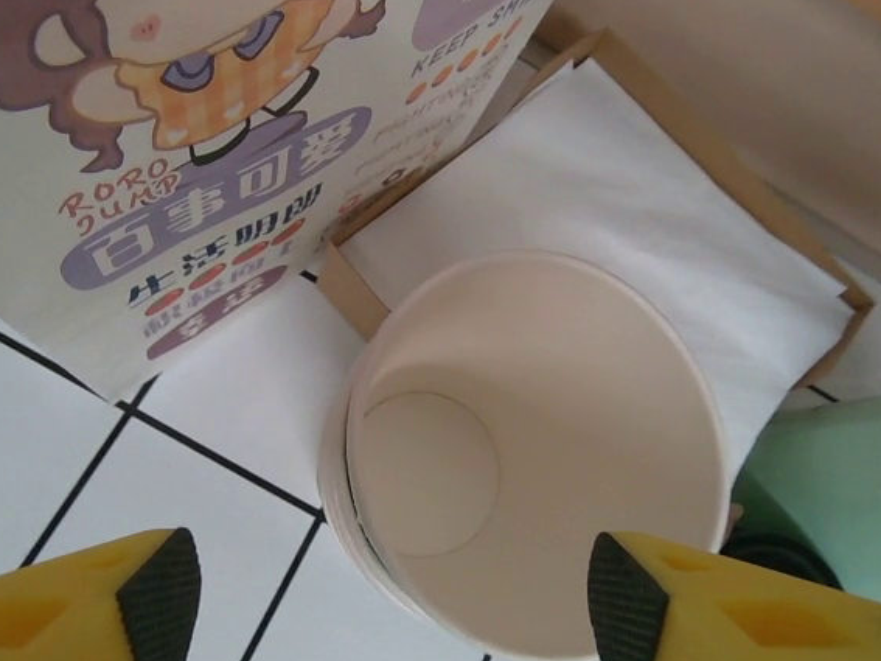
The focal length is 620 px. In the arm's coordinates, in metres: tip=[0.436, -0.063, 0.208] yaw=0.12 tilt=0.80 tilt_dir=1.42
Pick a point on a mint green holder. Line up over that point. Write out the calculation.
Mint green holder: pixel (811, 486)
Where the gripper would land: (277, 537)
Error right in the image ≈ 0.245 m
Error up in the image ≈ 0.021 m
Image right, in the arm's axes = (cos(yaw), sin(yaw)) = (cos(0.12), sin(0.12)) = (0.993, 0.120)
Image up, in the arm's axes = (-sin(yaw), cos(yaw)) = (-0.120, 0.993)
Move = error right × image right + error up × image up = 0.245 × (0.993, 0.120) + 0.021 × (-0.120, 0.993) = (0.241, 0.050) m
New position = tip + move = (0.436, -0.063) + (0.241, 0.050) = (0.677, -0.013) m
Distance to move = √(0.241² + 0.050²) = 0.246 m
Lined up already (within 0.02 m)? 0.246 ≥ 0.02, so no
